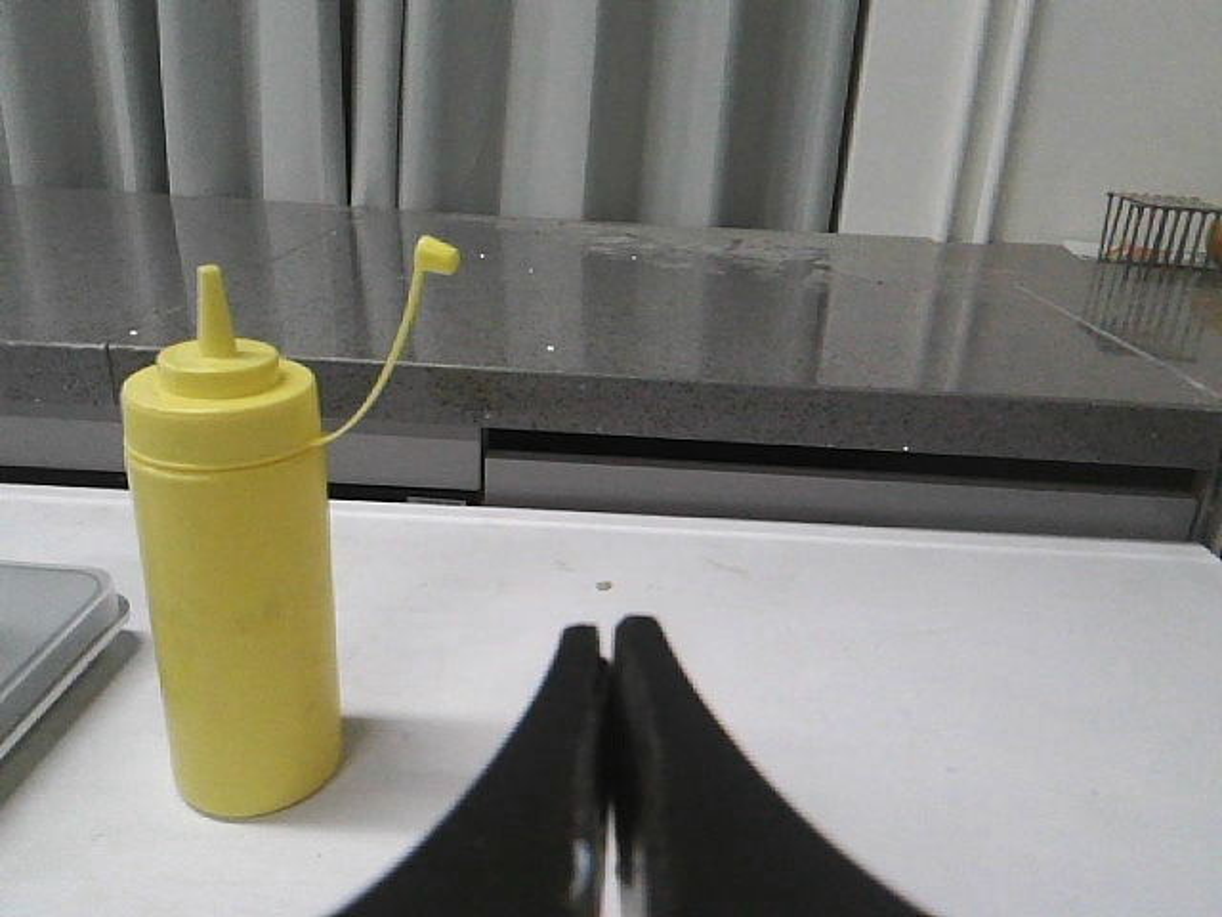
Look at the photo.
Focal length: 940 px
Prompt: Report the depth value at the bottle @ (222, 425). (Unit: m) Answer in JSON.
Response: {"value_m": 0.294}

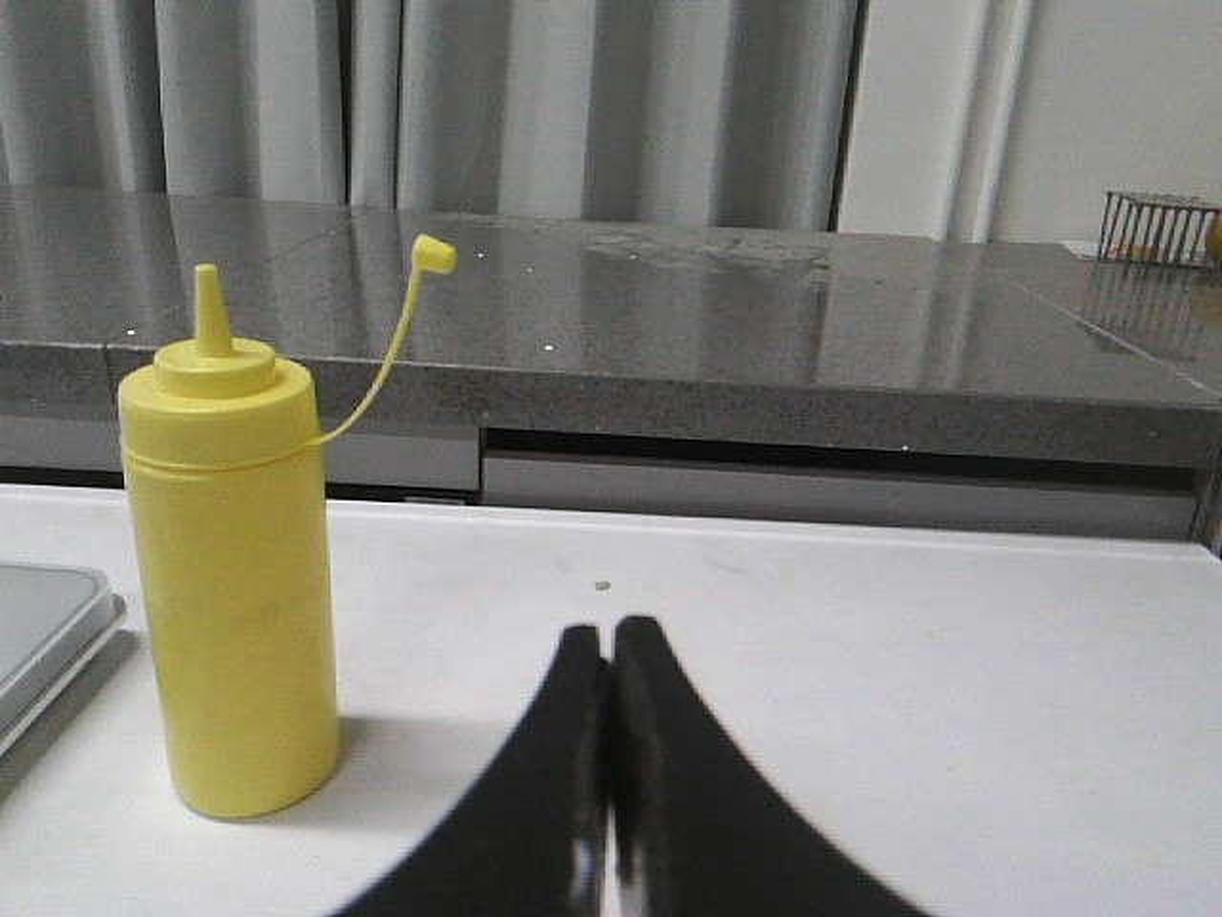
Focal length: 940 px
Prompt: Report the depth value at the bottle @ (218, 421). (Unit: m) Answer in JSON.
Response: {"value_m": 0.294}

